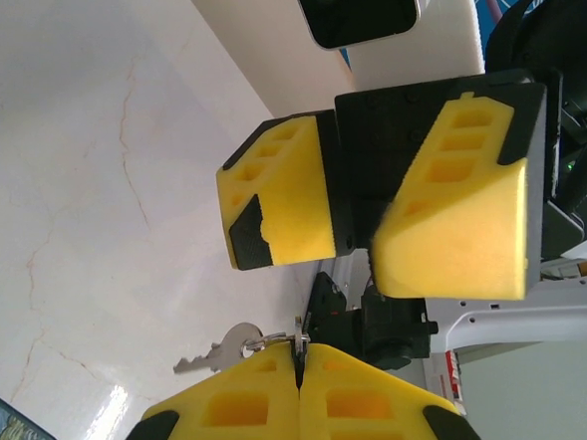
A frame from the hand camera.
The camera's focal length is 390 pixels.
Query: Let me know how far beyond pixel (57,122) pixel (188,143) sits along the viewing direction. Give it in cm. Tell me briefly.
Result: Looks like 12 centimeters.
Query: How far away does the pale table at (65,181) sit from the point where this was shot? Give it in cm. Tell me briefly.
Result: Around 30 centimeters.
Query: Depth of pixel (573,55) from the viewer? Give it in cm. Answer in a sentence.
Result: Its depth is about 17 centimeters.
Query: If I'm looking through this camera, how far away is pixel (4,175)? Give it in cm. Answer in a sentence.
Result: I'd say 26 centimeters.
